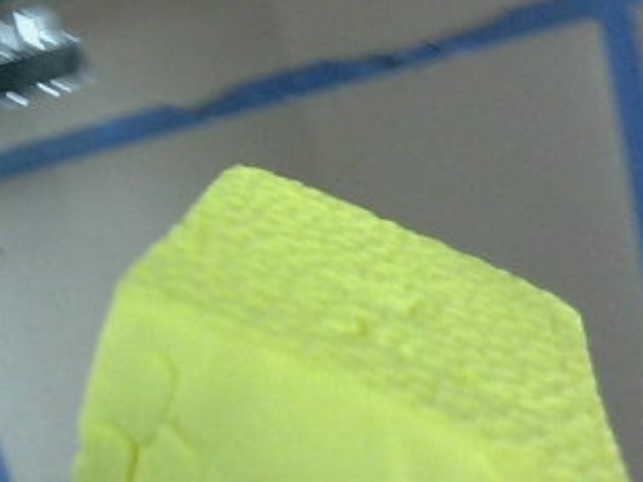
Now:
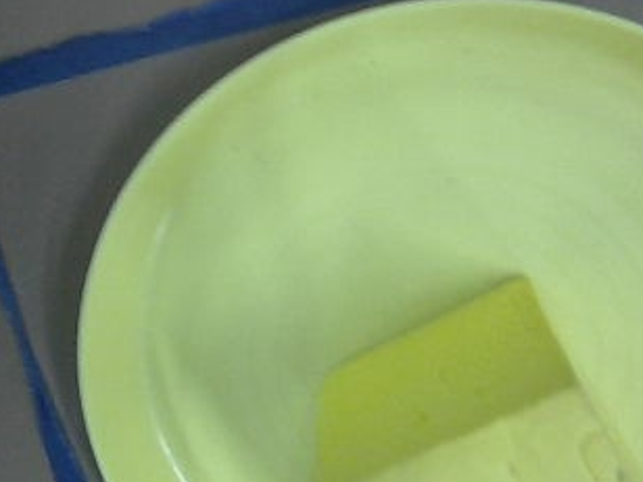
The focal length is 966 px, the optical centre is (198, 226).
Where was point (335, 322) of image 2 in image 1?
out of view
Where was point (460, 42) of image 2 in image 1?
out of view
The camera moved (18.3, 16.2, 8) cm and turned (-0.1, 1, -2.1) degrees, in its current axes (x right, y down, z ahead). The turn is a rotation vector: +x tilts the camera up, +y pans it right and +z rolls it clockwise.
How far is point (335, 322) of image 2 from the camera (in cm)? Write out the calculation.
Match in image 1: out of view, so can't triangulate
Estimated depth ≈ 25.6 cm
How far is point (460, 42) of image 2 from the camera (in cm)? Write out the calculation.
Match in image 1: out of view, so can't triangulate
Estimated depth ≈ 22.9 cm
